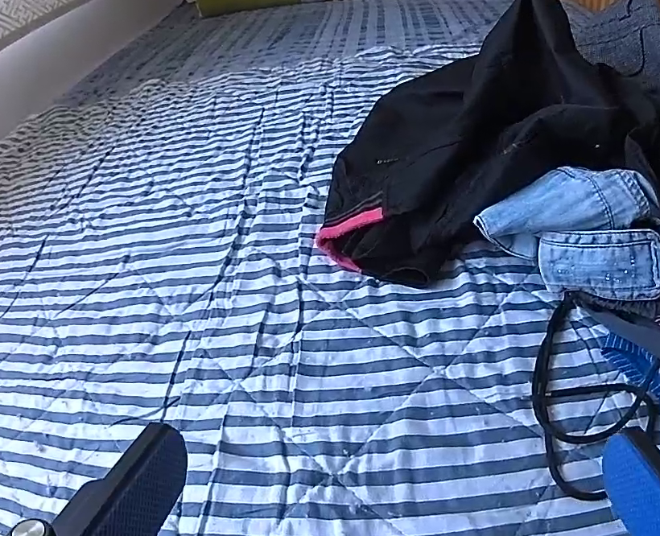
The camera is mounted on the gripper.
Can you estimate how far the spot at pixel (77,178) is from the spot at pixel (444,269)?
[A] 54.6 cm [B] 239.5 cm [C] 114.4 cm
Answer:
A
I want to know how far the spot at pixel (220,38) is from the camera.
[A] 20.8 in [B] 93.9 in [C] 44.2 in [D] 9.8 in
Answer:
C
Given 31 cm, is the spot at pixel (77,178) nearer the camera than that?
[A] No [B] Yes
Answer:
A
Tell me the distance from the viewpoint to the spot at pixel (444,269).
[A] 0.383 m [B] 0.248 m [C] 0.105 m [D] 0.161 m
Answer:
A
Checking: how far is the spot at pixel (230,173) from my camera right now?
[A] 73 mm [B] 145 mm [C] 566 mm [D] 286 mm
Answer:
C
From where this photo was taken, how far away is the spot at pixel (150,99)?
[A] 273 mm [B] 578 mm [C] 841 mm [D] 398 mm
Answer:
C
